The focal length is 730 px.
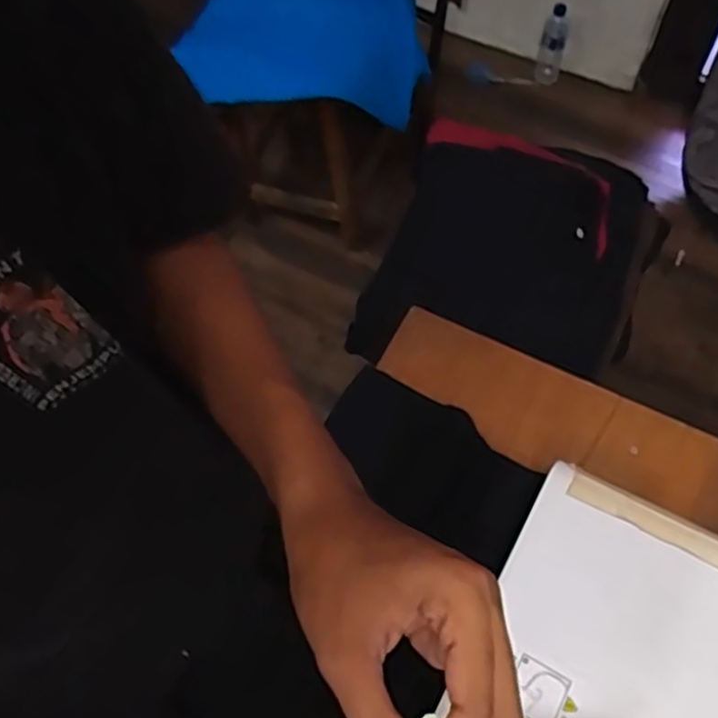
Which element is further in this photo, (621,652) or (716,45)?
(716,45)

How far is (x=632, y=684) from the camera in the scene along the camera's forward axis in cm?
50.1

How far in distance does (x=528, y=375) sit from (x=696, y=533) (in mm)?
262

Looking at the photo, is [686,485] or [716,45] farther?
[716,45]

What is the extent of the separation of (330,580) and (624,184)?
1.074 meters

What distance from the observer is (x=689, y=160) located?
1856 millimetres

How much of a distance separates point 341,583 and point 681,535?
0.346 meters

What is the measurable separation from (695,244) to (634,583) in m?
1.483

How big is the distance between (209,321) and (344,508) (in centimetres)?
13.9

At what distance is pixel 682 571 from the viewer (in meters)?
0.534

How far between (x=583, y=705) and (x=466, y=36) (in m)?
2.005

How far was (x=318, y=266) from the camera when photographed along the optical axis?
1.817 metres

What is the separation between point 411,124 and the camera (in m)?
1.468

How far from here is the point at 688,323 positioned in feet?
5.584

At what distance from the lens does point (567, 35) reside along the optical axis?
6.352 feet

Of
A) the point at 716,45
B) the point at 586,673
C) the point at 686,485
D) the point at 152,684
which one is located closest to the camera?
the point at 152,684

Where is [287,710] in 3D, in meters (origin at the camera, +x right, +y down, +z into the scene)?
(-0.048, 0.235, 0.489)

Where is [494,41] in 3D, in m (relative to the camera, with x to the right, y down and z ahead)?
(0.389, -0.910, 2.079)

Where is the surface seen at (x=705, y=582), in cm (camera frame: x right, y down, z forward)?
(25.1, 16.1, 52.9)

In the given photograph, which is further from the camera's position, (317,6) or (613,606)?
(317,6)

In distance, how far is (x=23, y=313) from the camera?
278 millimetres

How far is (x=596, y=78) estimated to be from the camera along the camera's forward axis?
81.52 inches

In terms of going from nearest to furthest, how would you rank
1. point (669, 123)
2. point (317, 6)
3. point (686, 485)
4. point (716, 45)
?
point (686, 485)
point (317, 6)
point (716, 45)
point (669, 123)
